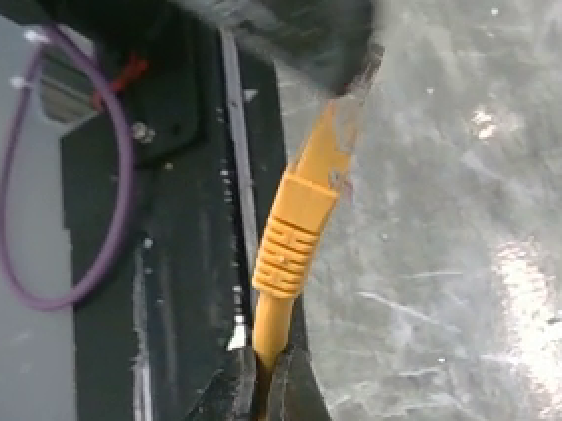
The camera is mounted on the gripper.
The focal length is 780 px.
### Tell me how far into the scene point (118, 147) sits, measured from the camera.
0.468m

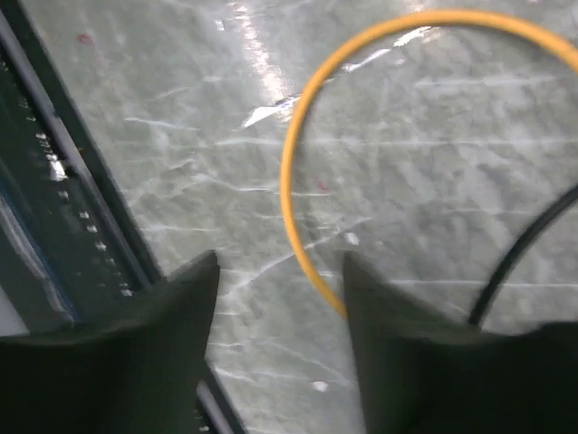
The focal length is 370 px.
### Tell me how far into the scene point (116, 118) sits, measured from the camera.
0.238m

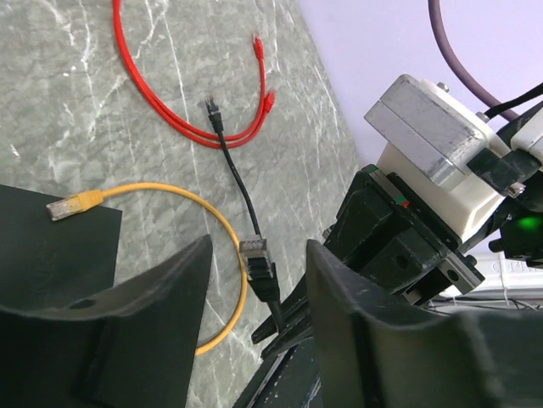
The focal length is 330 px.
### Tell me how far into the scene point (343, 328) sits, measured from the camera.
0.072m

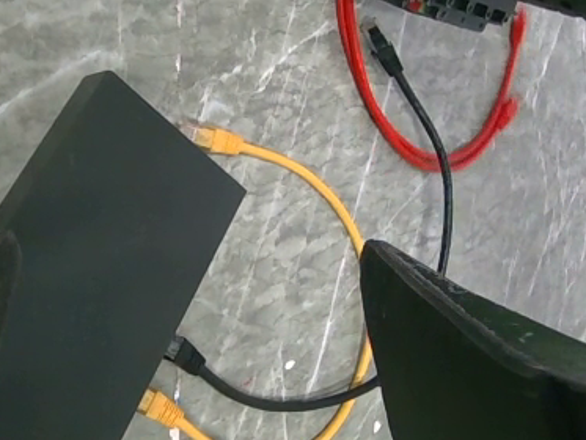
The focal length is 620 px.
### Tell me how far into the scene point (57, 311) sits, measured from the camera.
0.252m

